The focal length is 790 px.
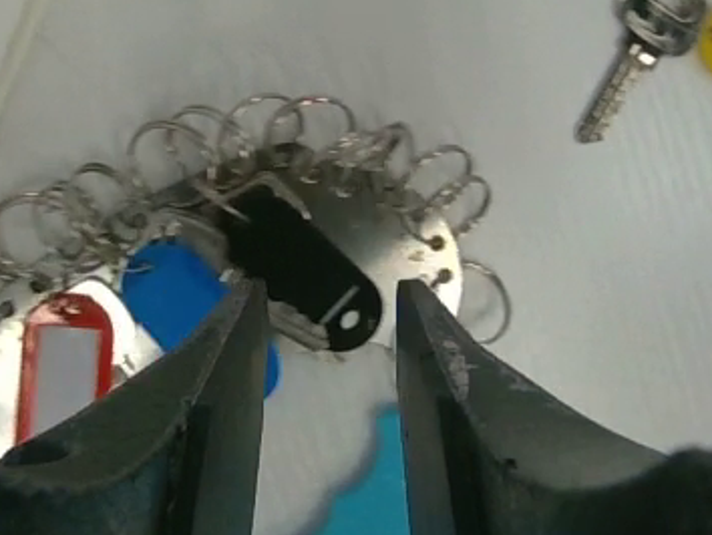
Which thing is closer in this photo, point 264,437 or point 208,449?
point 208,449

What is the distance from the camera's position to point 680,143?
0.720 feet

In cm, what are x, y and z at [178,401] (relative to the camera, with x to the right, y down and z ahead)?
(-2.0, 1.5, 9.0)

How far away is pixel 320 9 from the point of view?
19.5 cm

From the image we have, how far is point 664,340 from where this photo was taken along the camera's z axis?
0.747ft

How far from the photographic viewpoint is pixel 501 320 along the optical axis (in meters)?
0.22

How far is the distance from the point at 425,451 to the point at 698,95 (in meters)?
0.17

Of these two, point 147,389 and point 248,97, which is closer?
point 147,389

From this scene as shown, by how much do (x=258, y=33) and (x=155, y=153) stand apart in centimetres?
4.0

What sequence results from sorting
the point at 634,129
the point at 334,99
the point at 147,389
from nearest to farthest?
the point at 147,389
the point at 334,99
the point at 634,129

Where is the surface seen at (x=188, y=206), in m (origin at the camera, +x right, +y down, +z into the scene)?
(-0.042, -0.015, 0.193)

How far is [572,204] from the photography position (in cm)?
21.6

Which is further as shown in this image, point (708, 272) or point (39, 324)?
point (708, 272)

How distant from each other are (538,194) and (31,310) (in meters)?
0.13

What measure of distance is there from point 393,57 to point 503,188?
0.05 meters

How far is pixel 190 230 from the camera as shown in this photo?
193 millimetres

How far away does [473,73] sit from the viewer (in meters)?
0.20

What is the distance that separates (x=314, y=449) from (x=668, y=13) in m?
0.15

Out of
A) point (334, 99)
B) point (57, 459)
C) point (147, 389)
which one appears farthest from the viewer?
point (334, 99)

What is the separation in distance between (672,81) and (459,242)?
7.6 cm

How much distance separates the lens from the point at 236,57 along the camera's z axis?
193 mm

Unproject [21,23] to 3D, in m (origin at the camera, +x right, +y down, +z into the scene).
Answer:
(-0.078, -0.057, 0.177)

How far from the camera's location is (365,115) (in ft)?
0.66
